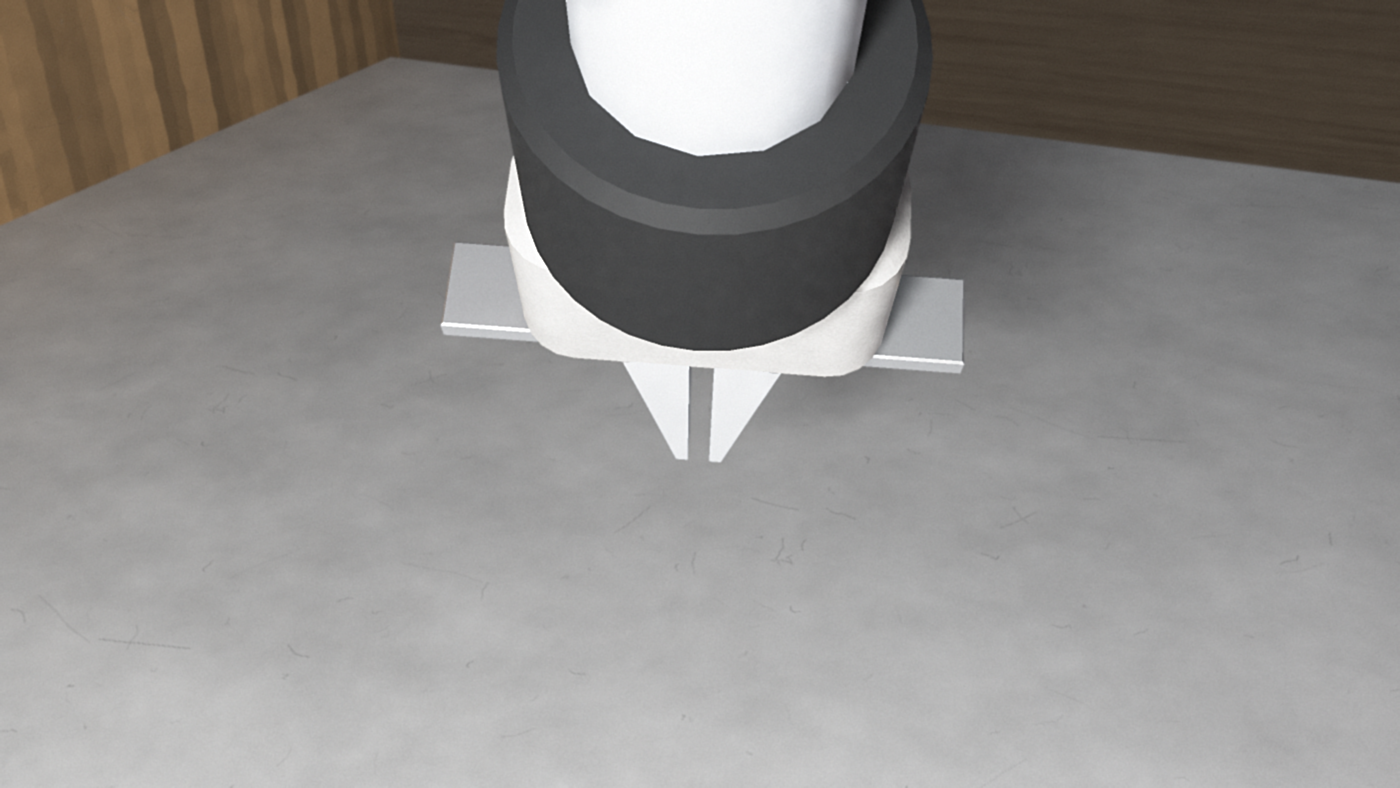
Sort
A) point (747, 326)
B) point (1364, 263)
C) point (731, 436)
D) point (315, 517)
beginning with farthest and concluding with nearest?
point (1364, 263)
point (315, 517)
point (731, 436)
point (747, 326)

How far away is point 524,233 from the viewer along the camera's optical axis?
30.0 centimetres

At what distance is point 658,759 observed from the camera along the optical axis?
1.694 ft

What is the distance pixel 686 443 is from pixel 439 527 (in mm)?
257

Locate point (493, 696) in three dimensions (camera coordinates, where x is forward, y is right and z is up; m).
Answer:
(0.549, -0.075, -0.110)

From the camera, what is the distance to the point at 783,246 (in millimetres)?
250

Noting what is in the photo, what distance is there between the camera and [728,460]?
27.06 inches

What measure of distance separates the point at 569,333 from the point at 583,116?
8.6cm

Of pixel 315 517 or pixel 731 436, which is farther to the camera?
pixel 315 517

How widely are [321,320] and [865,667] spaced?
41.4cm

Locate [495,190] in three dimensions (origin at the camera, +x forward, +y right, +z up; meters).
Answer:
(1.001, -0.136, 0.135)

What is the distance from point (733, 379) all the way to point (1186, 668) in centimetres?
26.3

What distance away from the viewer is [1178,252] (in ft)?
2.858

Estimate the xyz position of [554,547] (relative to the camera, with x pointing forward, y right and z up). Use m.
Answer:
(0.631, -0.061, -0.064)

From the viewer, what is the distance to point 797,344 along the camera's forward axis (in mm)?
322

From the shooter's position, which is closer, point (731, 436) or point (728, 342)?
point (728, 342)

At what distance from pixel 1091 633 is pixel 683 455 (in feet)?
0.717

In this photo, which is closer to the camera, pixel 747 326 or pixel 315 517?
pixel 747 326

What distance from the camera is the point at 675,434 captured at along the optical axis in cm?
41.3

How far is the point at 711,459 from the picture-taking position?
1.411ft

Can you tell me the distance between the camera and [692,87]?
0.748 feet

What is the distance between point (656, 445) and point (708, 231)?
462 mm

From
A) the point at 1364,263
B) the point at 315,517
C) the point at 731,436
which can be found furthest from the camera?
the point at 1364,263
